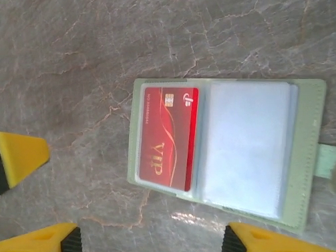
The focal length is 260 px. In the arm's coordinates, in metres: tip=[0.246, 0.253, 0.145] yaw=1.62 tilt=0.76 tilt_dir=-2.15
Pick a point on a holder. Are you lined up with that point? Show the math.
Holder: pixel (308, 151)
Where the gripper would land if lowered vertically: (253, 178)
Offset right in the image ≈ 0.034 m
Offset up in the image ≈ 0.020 m
Image right, in the arm's axes = (cos(yaw), sin(yaw)) = (cos(1.62), sin(1.62)) = (-0.049, 0.999)
Image up, in the arm's axes = (-sin(yaw), cos(yaw)) = (-0.999, -0.049)
Move = offset right · image right + offset up · image up = 0.034 · (-0.049, 0.999) + 0.020 · (-0.999, -0.049) = (-0.022, 0.033) m
Target = tip + move = (0.246, 0.253) + (-0.022, 0.033) = (0.224, 0.286) m
Distance to move = √((-0.022)² + 0.033²) = 0.040 m
Lined up (within 0.02 m)? 0.040 ≥ 0.02, so no
